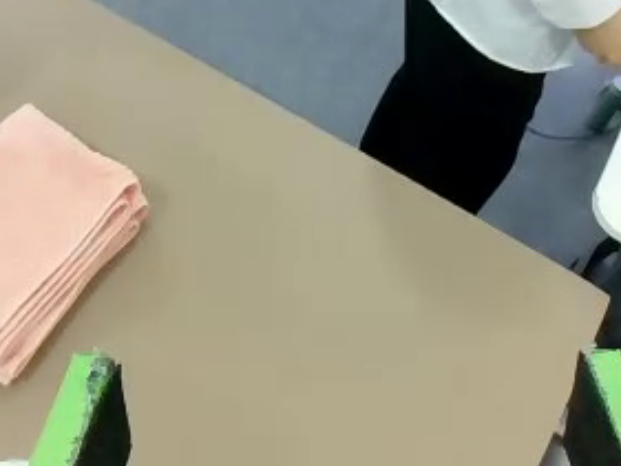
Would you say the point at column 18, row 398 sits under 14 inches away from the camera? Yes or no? No
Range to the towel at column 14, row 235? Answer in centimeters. Approx. 77.5 centimeters
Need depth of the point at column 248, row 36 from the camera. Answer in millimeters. Approx. 2111 millimeters
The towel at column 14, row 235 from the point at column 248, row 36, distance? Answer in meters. Approx. 1.446 meters
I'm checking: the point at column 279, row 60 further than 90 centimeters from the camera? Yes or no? Yes
